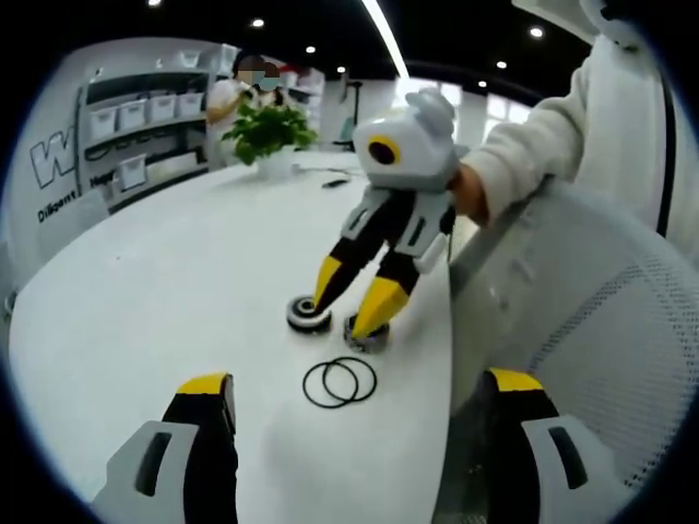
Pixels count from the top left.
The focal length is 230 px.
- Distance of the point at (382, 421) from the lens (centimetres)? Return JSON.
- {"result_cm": 14.4}
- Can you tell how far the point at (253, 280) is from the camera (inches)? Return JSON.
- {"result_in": 10.8}
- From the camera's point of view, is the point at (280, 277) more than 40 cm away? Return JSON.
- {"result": false}
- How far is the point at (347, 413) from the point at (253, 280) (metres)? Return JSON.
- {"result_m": 0.200}
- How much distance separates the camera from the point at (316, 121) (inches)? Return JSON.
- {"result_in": 142.3}
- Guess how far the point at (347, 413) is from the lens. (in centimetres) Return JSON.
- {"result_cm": 14.9}
